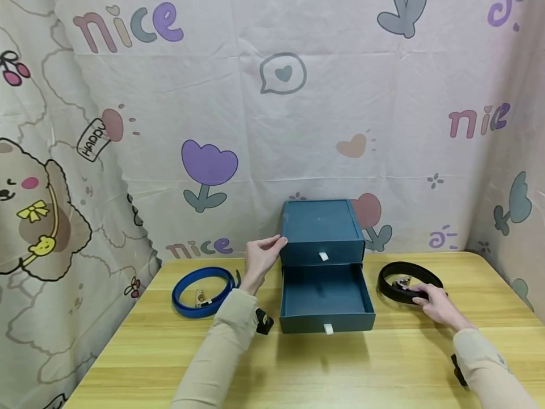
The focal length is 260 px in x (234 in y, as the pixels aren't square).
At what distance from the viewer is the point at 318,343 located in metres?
0.58

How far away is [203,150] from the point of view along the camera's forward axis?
26.94 inches

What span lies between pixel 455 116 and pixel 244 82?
50.8cm

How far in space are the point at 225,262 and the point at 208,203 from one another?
21.1cm

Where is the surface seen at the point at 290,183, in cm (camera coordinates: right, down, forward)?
(5.1, -6.5, 72.4)

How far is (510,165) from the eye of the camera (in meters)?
0.65

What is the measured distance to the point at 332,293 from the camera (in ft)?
1.96

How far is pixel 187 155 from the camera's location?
69.5 centimetres

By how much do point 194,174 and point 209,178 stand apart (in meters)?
0.04

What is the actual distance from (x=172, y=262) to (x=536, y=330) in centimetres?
97.8

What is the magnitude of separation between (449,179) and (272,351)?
658 mm

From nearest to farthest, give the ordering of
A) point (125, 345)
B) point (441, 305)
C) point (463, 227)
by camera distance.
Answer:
point (441, 305), point (125, 345), point (463, 227)

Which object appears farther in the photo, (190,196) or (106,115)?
(190,196)

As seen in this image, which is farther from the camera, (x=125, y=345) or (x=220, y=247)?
(x=220, y=247)

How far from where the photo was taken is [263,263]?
49.3cm

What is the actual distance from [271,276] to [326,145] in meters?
0.42

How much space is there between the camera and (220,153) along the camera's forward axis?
68.4 cm

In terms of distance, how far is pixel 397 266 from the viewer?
697 millimetres

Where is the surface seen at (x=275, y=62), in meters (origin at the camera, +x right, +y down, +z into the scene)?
(0.008, -0.342, 0.571)

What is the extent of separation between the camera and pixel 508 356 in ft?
1.59

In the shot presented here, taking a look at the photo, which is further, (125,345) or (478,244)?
(478,244)

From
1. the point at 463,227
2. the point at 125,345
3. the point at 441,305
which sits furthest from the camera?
the point at 463,227

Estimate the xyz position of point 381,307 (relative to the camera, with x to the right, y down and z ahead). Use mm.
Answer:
(276, 292, 641)
